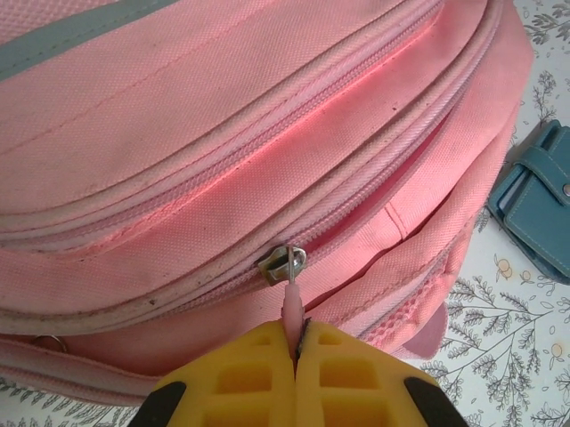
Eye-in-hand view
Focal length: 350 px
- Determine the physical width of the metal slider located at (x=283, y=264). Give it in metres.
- Close to 0.014 metres.
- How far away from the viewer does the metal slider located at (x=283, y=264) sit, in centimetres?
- Maybe 9.9 centimetres.
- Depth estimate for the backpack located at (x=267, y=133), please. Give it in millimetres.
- Approximately 105 millimetres.
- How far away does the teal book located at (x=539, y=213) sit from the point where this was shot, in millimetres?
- Roughly 242 millimetres.
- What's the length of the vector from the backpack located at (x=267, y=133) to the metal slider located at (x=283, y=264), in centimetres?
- Around 3.9 centimetres, point to point.
